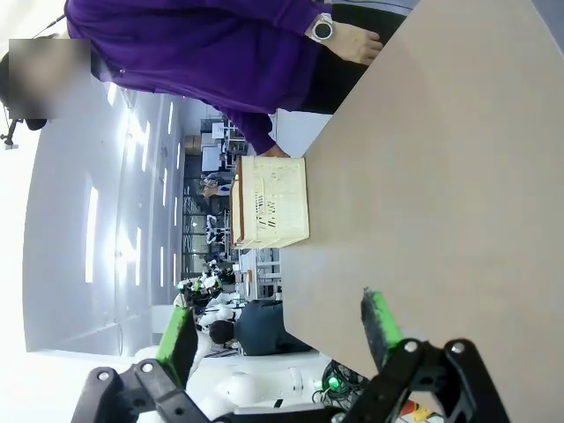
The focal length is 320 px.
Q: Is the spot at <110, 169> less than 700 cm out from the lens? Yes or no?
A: yes
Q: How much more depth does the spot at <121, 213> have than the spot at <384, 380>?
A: approximately 408.7 cm
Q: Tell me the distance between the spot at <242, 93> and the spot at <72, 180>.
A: approximately 269.3 cm
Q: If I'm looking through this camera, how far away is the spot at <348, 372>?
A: approximately 92.8 cm
